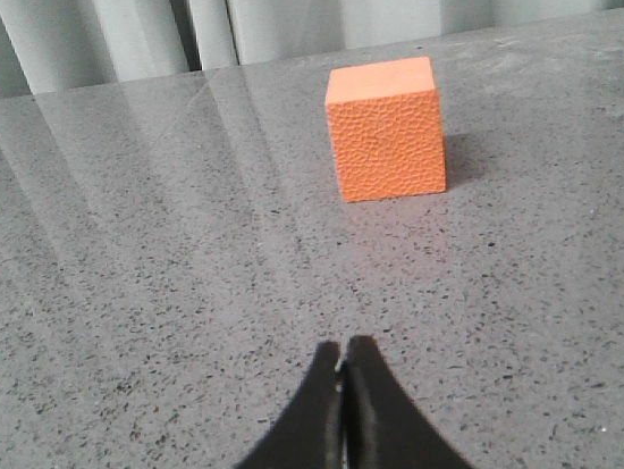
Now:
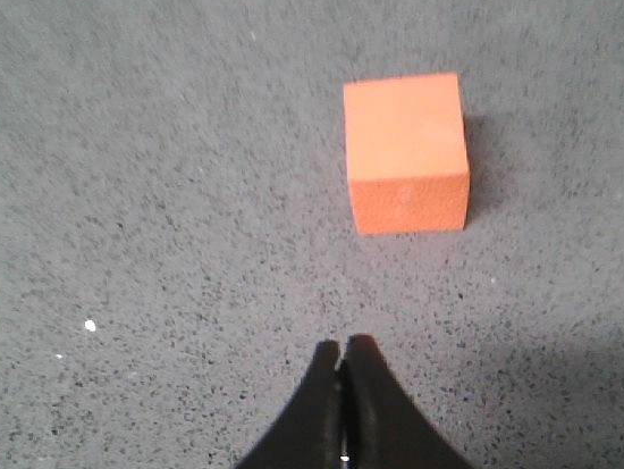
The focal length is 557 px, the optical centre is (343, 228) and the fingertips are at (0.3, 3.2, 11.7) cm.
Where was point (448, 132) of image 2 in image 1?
[418, 76]
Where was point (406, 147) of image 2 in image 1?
[380, 86]
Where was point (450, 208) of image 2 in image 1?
[428, 156]
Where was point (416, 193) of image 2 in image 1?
[391, 126]
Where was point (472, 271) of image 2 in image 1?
[454, 215]
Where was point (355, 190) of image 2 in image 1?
[332, 120]
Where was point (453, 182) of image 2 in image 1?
[423, 106]
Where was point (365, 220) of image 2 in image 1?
[346, 173]
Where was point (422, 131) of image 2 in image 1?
[395, 78]
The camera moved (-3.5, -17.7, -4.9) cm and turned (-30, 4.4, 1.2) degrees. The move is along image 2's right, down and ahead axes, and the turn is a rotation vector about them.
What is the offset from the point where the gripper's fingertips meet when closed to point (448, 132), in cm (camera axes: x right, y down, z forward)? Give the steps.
Same point in image 1: (418, 76)
Lens distortion: small
Without the rotation = (418, 76) rotated by (30, -4.4, -1.2) degrees = (385, -332)
Shift in y = -332 - 132 = -464 px
Pixels from centre = -332 - 228 = -560 px
Depth = (focal length * move down - pixels from centre * move ahead) / shift = (557 * (-17.7) - (-560) * (-4.9)) / (-464) = (-9858.9 - 2744) / (-464) = -12602.9 / (-464) = 27.2 cm
Right of the camera = (x - centre x) * depth / focal length = (448 - 343) * 27.2 / 557 = 5.1 cm
Down from the camera = (y - centre y) * depth / focal length = (132 - 228) * 27.2 / 557 = -4.7 cm
From the fingertips = (right, down, depth) - fingertips = (5.1, -4.7, 27.2) - (0.3, 3.2, 11.7) = (4.8, -7.9, 15.5) cm
Between the fingers? no
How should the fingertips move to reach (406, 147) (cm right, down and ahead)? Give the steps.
Same point in image 1: (380, 86)
Lens distortion: small
Without the rotation = (380, 86) rotated by (30, -4.4, -1.2) degrees = (334, -315)
Shift in y = -315 - 147 = -462 px
Pixels from centre = -315 - 228 = -543 px
Depth = (focal length * move down - pixels from centre * move ahead) / shift = (557 * (-17.7) - (-543) * (-4.9)) / (-462) = (-9858.9 - 2660.7) / (-462) = -12519.6 / (-462) = 27.1 cm
Right of the camera = (x - centre x) * depth / focal length = (406 - 343) * 27.1 / 557 = 3.1 cm
Down from the camera = (y - centre y) * depth / focal length = (147 - 228) * 27.1 / 557 = -3.9 cm
From the fingertips = (right, down, depth) - fingertips = (3.1, -3.9, 27.1) - (0.3, 3.2, 11.7) = (2.8, -7.1, 15.4) cm
Between the fingers? no
